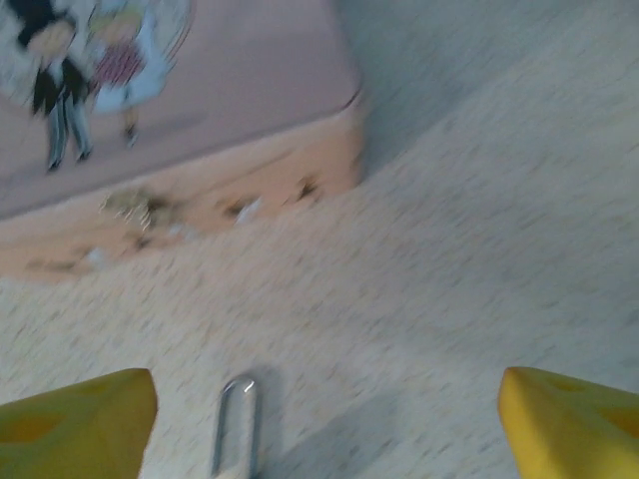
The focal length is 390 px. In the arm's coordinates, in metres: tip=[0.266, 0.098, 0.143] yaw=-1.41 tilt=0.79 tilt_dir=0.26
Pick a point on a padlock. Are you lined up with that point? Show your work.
Padlock: pixel (236, 424)
Spot straight below the gripper: (348, 381)
Error right in the picture ≈ -0.064 m
Error up in the picture ≈ -0.023 m
Picture right, in the arm's axes = (cos(yaw), sin(yaw)) = (cos(-1.41), sin(-1.41)) = (0.160, -0.987)
Picture up, in the arm's axes = (-sin(yaw), cos(yaw)) = (0.987, 0.160)
Move = error right * picture right + error up * picture up = -0.064 * (0.160, -0.987) + (-0.023) * (0.987, 0.160) = (-0.033, 0.059) m
Goal = tip + move = (0.266, 0.098) + (-0.033, 0.059) = (0.233, 0.157) m
Distance to move = sqrt((-0.033)^2 + 0.059^2) = 0.068 m
Lined up (within 0.02 m)? 0.068 >= 0.02, so no
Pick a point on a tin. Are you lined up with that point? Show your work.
Tin: pixel (200, 90)
Spot straight below the gripper: (348, 381)
Error right in the picture ≈ -0.063 m
Error up in the picture ≈ 0.130 m
Picture right, in the arm's axes = (cos(yaw), sin(yaw)) = (cos(-1.41), sin(-1.41)) = (0.160, -0.987)
Picture up, in the arm's axes = (-sin(yaw), cos(yaw)) = (0.987, 0.160)
Move = error right * picture right + error up * picture up = -0.063 * (0.160, -0.987) + 0.130 * (0.987, 0.160) = (0.118, 0.083) m
Goal = tip + move = (0.266, 0.098) + (0.118, 0.083) = (0.384, 0.181) m
Distance to move = sqrt(0.118^2 + 0.083^2) = 0.144 m
Lined up (within 0.02 m)? 0.144 >= 0.02, so no
